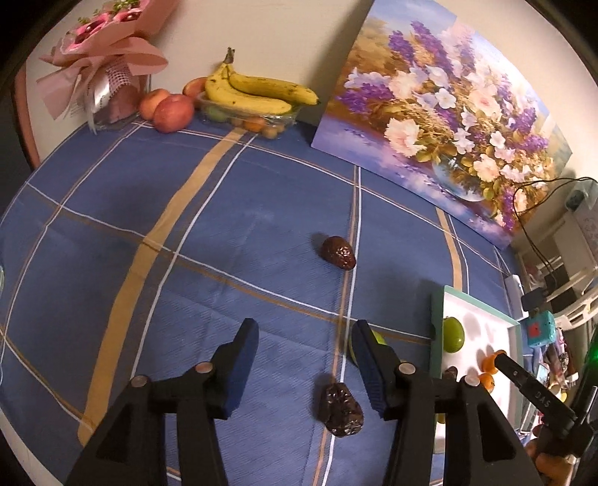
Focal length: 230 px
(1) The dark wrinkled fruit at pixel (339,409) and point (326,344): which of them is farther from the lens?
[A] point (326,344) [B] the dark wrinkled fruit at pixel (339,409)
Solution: A
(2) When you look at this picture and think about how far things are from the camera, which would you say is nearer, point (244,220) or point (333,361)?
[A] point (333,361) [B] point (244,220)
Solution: A
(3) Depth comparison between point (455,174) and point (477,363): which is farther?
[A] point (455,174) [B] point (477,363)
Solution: A
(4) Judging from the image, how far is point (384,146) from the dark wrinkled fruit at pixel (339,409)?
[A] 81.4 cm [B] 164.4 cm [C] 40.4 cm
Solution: C
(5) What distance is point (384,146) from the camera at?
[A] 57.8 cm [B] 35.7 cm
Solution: B
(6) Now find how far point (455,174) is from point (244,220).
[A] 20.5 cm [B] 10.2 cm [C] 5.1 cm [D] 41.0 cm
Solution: D
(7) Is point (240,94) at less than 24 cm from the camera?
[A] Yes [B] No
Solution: B
